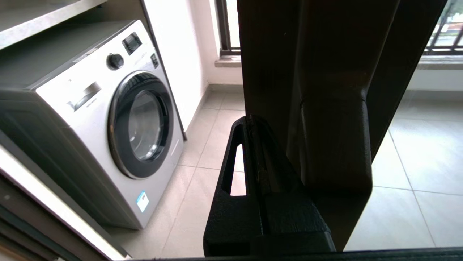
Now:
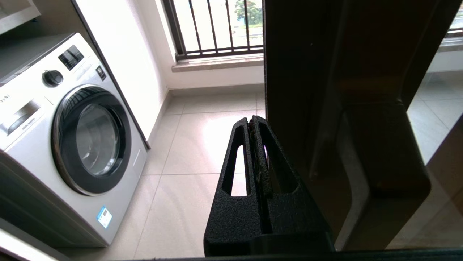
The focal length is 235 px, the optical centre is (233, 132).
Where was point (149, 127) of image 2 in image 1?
[188, 119]
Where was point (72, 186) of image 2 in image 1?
[120, 167]
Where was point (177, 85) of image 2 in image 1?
[217, 80]
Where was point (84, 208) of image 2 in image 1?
[126, 190]
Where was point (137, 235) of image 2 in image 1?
[169, 223]
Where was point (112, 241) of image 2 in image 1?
[146, 225]
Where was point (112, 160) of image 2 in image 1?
[154, 146]
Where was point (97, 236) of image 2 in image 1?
[134, 218]
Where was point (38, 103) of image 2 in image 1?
[100, 84]
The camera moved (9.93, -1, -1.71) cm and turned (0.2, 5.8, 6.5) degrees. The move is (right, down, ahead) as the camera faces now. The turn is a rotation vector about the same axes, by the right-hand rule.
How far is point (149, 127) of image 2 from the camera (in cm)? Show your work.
Match in image 1: (188, 119)
Lens distortion: small
With the camera's turn undone = (188, 119) rotated by (-0.2, -5.8, -6.5) degrees = (162, 126)
Disparity in x = 162 - 149 = 13 px
Pixels from centre = 162 - 233 = -71 px
Depth = (focal length * move right - pixels from centre * move ahead) / disparity = (235 * 9.93 - (-71) * (-1.71)) / 13 = (2333.55 - 121.41) / 13 = 2212.14 / 13 = 170.2 cm
